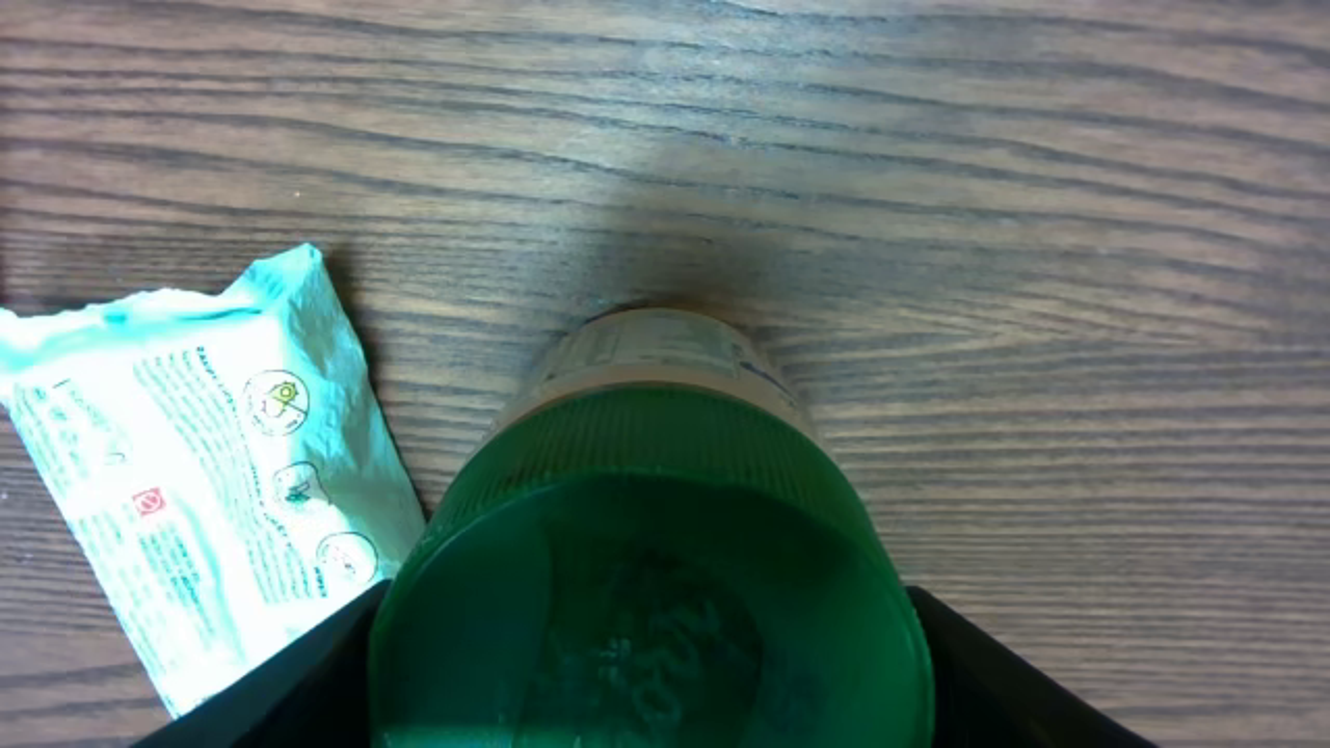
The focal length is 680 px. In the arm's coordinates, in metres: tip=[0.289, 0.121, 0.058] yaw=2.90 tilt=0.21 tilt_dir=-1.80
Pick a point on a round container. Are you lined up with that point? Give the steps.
Round container: at (649, 599)
Going straight down, the gripper lands at: (657, 618)
Gap right in the picture ~ -0.001 m
Gap up in the picture ~ 0.015 m
Picture right, in the arm's axes = (cos(yaw), sin(yaw)) = (cos(2.90), sin(2.90)) = (-0.971, 0.239)
Picture up, in the arm's axes = (-sin(yaw), cos(yaw)) = (-0.239, -0.971)
Move = gap right * picture right + gap up * picture up = -0.001 * (-0.971, 0.239) + 0.015 * (-0.239, -0.971) = (-0.003, -0.015) m
Goal = tip + move = (0.289, 0.121) + (-0.003, -0.015) = (0.286, 0.106) m
Length of the move = sqrt((-0.003)**2 + (-0.015)**2) = 0.015 m
Lined up (within 0.02 m)? 0.015 < 0.02, so yes
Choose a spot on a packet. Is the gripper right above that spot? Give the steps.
Packet: at (192, 404)
Going straight down, the gripper lands at: (657, 618)
Gap right in the picture ~ -0.093 m
Gap up in the picture ~ 0.019 m
Picture right, in the arm's axes = (cos(yaw), sin(yaw)) = (cos(2.90), sin(2.90)) = (-0.971, 0.239)
Picture up, in the arm's axes = (-sin(yaw), cos(yaw)) = (-0.239, -0.971)
Move = gap right * picture right + gap up * picture up = -0.093 * (-0.971, 0.239) + 0.019 * (-0.239, -0.971) = (0.086, -0.041) m
Goal = tip + move = (0.289, 0.121) + (0.086, -0.041) = (0.375, 0.080) m
Length of the move = sqrt(0.086**2 + (-0.041)**2) = 0.095 m
Lined up (within 0.02 m)? 0.095 >= 0.02, so no
